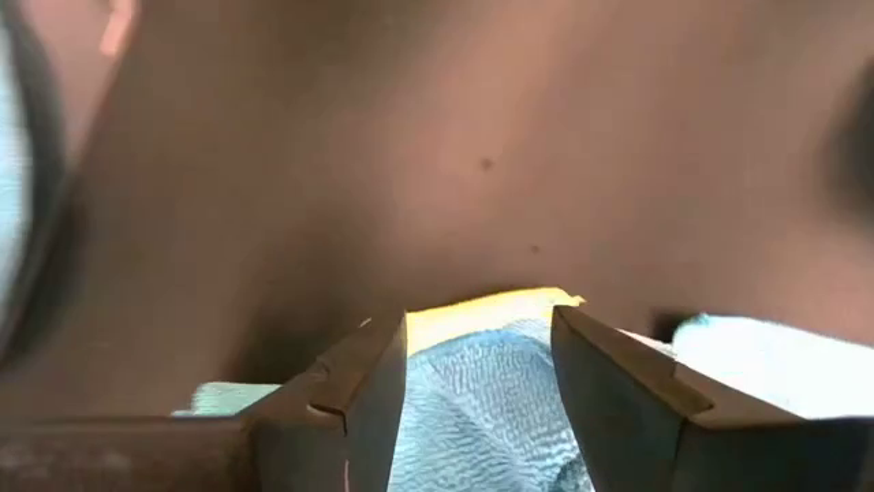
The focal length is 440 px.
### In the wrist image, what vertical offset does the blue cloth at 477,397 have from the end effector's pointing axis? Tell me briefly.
A correction of 5.3 centimetres down.

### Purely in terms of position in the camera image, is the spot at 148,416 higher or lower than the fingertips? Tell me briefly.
The spot at 148,416 is lower in the camera image.

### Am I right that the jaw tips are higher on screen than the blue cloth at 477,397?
Yes.

